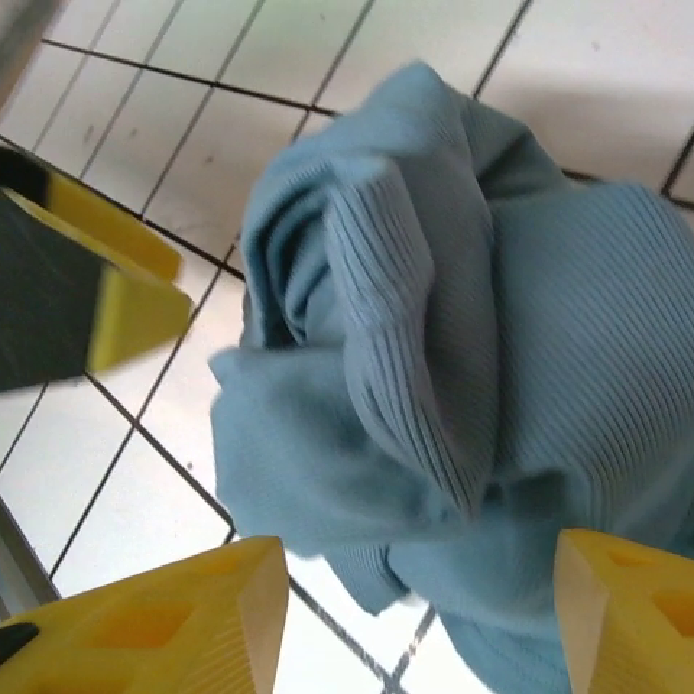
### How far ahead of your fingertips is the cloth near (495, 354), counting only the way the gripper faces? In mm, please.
38

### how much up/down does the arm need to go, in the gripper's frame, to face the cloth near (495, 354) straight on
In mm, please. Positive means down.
-19

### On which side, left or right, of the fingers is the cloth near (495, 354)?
right

